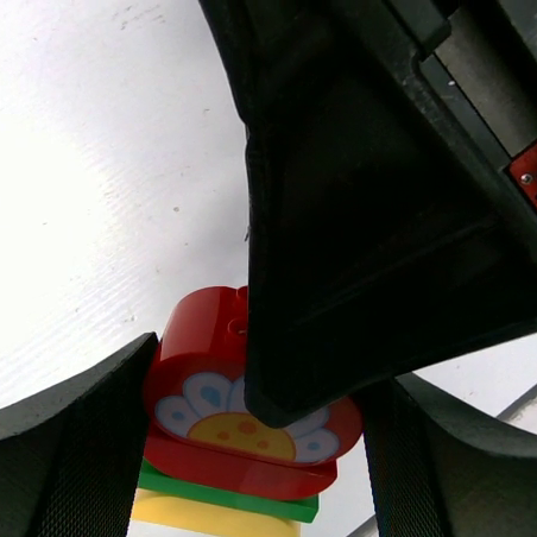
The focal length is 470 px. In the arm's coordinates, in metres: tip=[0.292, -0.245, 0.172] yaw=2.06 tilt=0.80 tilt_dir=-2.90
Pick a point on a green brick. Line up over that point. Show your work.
Green brick: at (304, 510)
Spot straight below the gripper: (256, 343)
Error right in the picture ~ 0.016 m
Error up in the picture ~ -0.056 m
Picture right, in the arm's axes = (cos(yaw), sin(yaw)) = (cos(2.06), sin(2.06)) = (-0.470, 0.883)
Picture up, in the arm's axes = (-sin(yaw), cos(yaw)) = (-0.883, -0.470)
Move = error right * picture right + error up * picture up = 0.016 * (-0.470, 0.883) + (-0.056) * (-0.883, -0.470) = (0.042, 0.040) m
Goal = tip + move = (0.292, -0.245) + (0.042, 0.040) = (0.334, -0.205) m
Distance to move = sqrt(0.042**2 + 0.040**2) = 0.058 m
Already lined up (within 0.02 m)? 0.058 >= 0.02, so no
